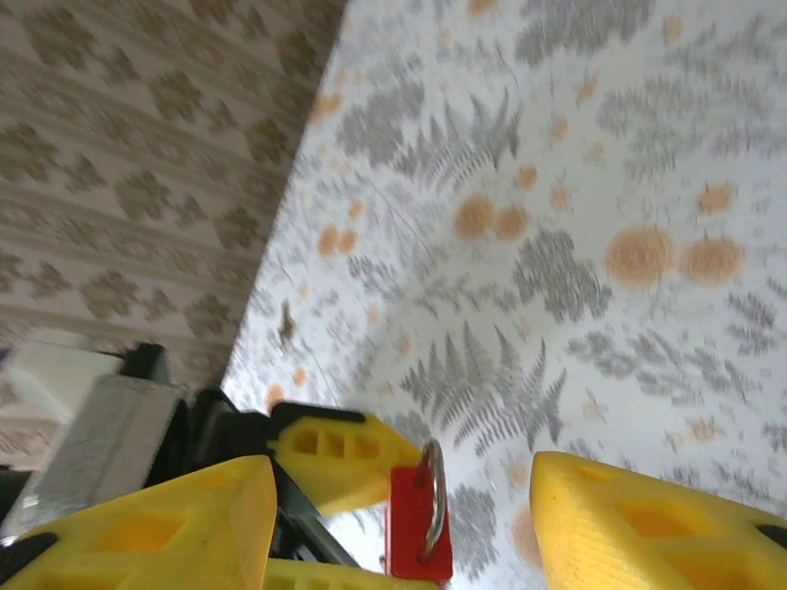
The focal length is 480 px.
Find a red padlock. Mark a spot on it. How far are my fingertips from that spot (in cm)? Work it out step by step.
Where the fingertips would meet: at (403, 477), depth ≈ 9.3 cm
Red padlock: at (419, 553), depth ≈ 16.1 cm
Ahead = object depth − fingertip depth = 16.1 − 9.3 = 6.8 cm
Right of the fingertips ≈ 0.7 cm
Down from the fingertips ≈ 5.2 cm
Total distance = √(ahead² + right² + down²) = √(6.8² + 0.7² + 5.2²) = 8.6 cm
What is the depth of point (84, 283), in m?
0.619
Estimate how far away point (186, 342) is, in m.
0.720
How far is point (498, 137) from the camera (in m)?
0.419
